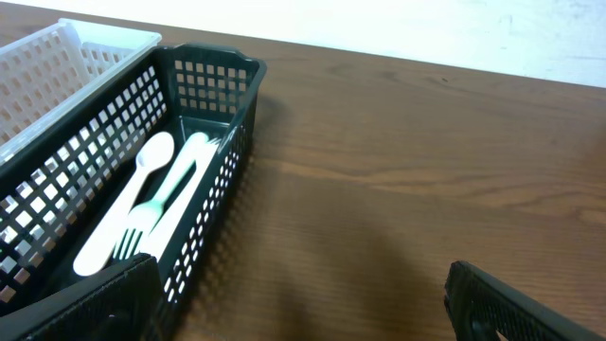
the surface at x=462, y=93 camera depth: 19.4 inches
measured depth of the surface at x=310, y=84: 18.4 inches
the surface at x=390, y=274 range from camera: 10.1 inches
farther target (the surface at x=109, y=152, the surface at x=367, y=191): The surface at x=367, y=191
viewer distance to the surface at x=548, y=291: 10.1 inches
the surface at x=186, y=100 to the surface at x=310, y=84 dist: 7.5 inches
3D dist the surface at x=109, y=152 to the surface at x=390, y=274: 10.6 inches
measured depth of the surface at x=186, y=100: 14.2 inches
